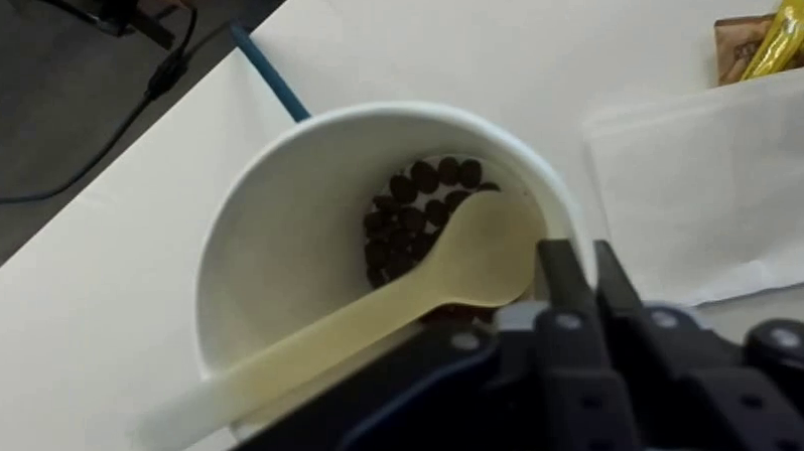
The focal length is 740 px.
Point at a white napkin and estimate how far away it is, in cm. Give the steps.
Pixel: (717, 201)
Edge pixels: (695, 93), (737, 297)
Size in the image = sqrt((737 - 695)^2 + (297 - 93)^2) = 208 px
Real size: about 11.8 cm
Distance = focal length * real size / size in the image = 740 * 11.8 / 208 = 42.0 cm
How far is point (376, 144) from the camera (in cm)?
19.4
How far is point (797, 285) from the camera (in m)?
0.416
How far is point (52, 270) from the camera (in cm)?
44.6
